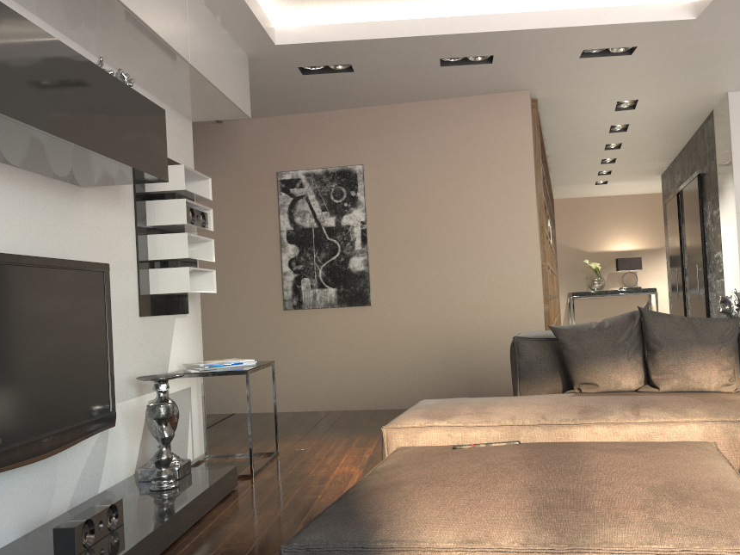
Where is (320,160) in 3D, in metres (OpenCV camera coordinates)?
(-0.41, -0.98, 6.40)

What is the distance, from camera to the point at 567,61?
5.24 m

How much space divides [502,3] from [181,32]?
204 cm

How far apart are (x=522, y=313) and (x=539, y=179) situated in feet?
3.76

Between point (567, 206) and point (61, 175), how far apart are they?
1082 cm

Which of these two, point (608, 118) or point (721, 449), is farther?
point (608, 118)

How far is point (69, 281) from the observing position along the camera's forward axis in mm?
3000

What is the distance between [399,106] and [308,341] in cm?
209

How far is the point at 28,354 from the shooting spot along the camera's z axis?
8.85 ft

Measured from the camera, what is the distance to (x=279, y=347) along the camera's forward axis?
6.47 meters

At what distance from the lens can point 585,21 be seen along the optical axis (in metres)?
4.54

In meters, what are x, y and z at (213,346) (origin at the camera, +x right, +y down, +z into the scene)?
(-1.33, 0.59, 6.63)

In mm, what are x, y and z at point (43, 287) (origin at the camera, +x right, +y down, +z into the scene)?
(-1164, 37, 2818)

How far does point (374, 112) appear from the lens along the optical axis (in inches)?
247

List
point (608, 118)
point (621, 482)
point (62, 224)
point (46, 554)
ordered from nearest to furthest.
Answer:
point (621, 482)
point (46, 554)
point (62, 224)
point (608, 118)

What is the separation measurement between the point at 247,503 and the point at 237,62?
2612 millimetres

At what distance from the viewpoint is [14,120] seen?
2.26 meters

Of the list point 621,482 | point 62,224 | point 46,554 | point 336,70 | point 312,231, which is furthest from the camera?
point 312,231

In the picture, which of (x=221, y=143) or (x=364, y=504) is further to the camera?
(x=221, y=143)

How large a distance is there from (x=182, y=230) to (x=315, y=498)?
1.76 m

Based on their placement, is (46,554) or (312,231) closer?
(46,554)

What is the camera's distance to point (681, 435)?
2731 mm

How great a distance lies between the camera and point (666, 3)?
4491 millimetres
